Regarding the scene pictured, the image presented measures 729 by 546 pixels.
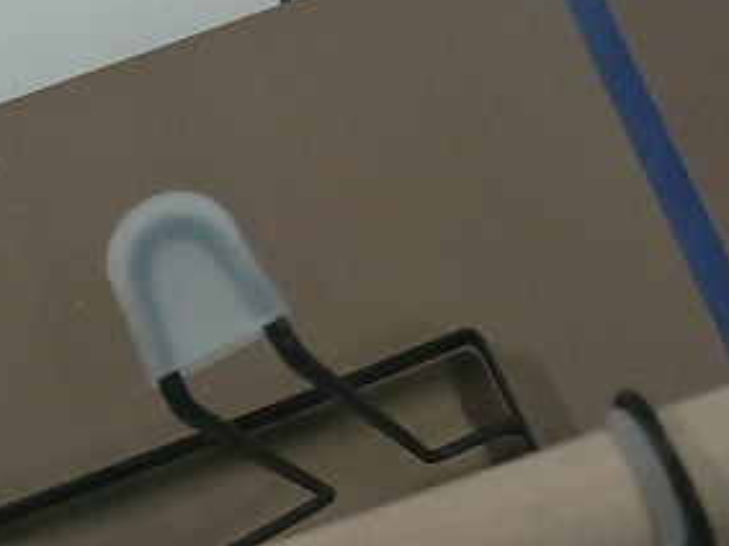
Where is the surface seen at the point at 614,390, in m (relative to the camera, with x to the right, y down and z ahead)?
(0.063, 0.030, 0.312)

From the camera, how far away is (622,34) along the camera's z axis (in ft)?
1.125

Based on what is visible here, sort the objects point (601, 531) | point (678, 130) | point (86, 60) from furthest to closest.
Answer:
point (86, 60), point (678, 130), point (601, 531)

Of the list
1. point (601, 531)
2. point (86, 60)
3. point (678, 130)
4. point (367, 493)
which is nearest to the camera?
point (601, 531)

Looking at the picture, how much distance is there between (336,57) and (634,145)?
0.089m

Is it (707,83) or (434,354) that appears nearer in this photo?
(434,354)

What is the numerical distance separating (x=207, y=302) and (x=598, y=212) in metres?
0.190

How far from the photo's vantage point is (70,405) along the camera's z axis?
329 mm

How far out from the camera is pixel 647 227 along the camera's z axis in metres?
0.325

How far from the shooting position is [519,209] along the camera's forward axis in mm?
331

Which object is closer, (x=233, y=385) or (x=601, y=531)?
(x=601, y=531)

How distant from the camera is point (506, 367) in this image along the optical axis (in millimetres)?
318

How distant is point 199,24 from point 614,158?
21.2cm

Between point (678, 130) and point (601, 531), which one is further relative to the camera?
point (678, 130)

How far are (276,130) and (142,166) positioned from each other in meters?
0.041

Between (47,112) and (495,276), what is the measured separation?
0.145 metres

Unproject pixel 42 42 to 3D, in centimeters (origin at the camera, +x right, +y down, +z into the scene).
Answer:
(-13.3, -9.5, 48.5)

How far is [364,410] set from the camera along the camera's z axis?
1.019 ft

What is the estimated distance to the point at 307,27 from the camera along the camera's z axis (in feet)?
1.167

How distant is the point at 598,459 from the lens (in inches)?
5.00

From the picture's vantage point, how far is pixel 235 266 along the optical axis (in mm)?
160

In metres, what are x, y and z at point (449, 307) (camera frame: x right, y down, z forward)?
(0.023, 0.009, 0.325)

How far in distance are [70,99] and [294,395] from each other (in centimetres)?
11.9
